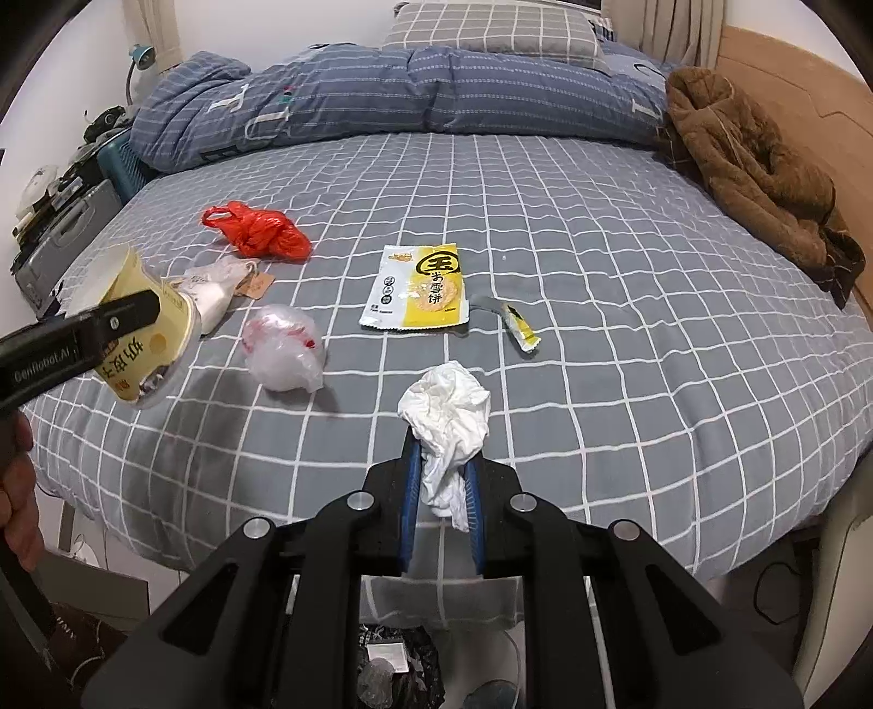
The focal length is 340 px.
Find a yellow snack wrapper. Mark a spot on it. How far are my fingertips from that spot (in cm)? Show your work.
Where the fingertips would meet: at (447, 448), depth ≈ 12.9 cm
Yellow snack wrapper: at (423, 287), depth ≈ 28.9 cm
Forward = object depth - fingertip depth = 28.9 - 12.9 = 16.0 cm
Right of the fingertips ≈ -1.9 cm
Down from the fingertips ≈ -9.6 cm
Distance = √(forward² + right² + down²) = √(16.0² + (-1.9)² + (-9.6)²) = 18.8 cm
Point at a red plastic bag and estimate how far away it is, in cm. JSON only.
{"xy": [257, 229], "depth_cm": 30.7}
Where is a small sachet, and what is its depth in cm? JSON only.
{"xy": [516, 325], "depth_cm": 25.3}
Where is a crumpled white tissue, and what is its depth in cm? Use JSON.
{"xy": [448, 423], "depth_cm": 10.1}
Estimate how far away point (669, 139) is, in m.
0.556
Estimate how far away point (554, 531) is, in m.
0.064
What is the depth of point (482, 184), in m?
0.460
